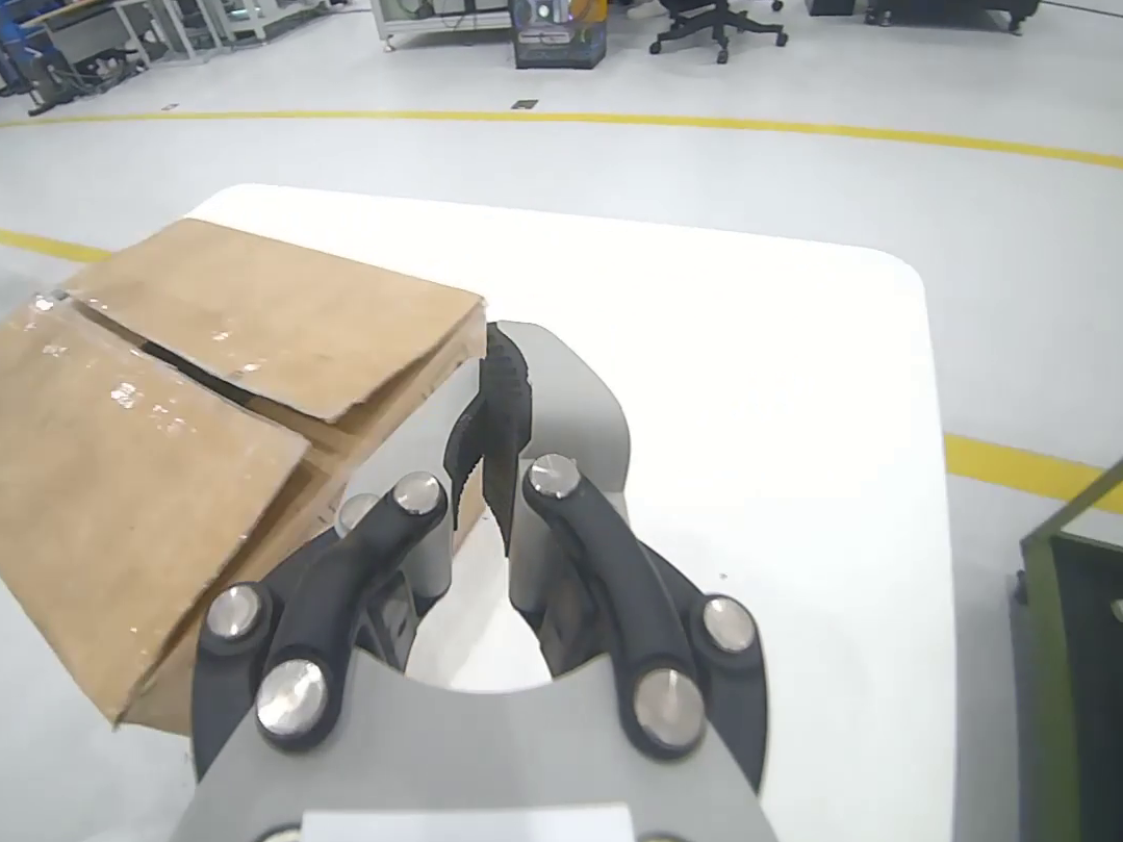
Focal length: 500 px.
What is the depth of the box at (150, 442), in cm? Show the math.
Physical span ≈ 23.7 cm
Edge pixels: (22, 607), (302, 248)
Span in the image = √((302 − 22)² + (607 − 248)²) = 455 px
Depth = focal length × physical span / span in the image = 500 × 23.7 / 455 = 26.0 cm
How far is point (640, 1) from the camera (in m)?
2.771
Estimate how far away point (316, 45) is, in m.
3.764
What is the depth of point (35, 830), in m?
0.746
